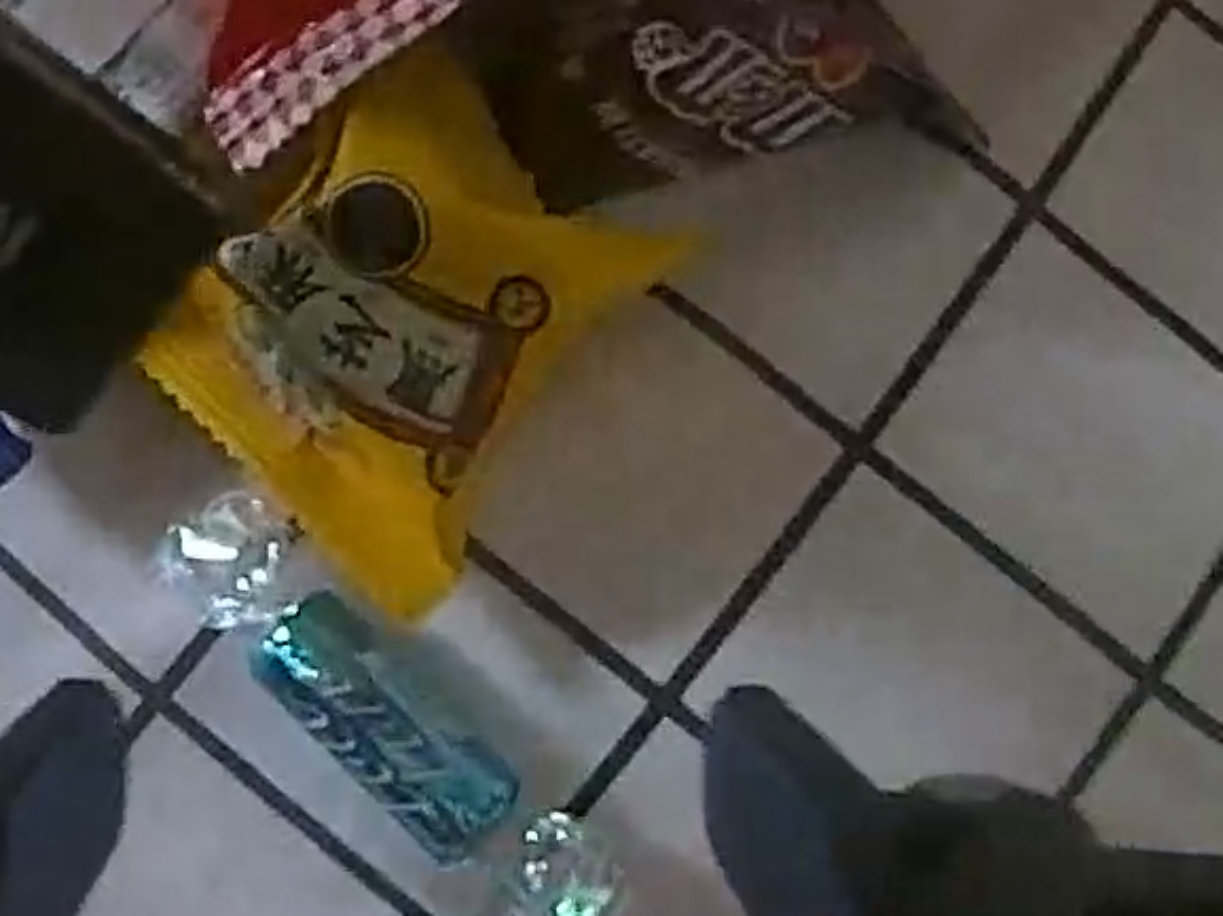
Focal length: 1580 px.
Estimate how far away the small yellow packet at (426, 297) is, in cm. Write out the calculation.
Actual span: about 4.6 cm
Edge pixels: (273, 493), (524, 174)
Span in the image = sqrt((524 - 273)^2 + (493 - 174)^2) = 406 px
Distance from the camera = focal length * actual span / span in the image = 1580 * 4.6 / 406 = 17.9 cm
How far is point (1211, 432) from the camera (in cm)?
17.9
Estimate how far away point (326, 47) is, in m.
0.171
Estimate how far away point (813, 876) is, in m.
0.095
